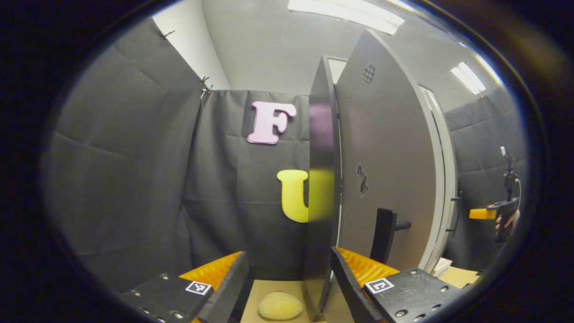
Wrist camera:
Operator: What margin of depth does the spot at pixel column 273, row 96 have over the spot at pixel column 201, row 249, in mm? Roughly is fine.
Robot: 429 mm.
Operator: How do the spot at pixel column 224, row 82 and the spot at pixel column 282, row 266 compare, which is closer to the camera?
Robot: The spot at pixel column 282, row 266.
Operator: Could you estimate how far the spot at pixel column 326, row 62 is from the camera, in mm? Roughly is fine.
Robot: 436 mm.
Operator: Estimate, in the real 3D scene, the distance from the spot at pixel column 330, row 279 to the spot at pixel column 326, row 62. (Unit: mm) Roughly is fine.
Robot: 754 mm.
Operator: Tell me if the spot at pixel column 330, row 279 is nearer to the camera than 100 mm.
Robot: Nope.
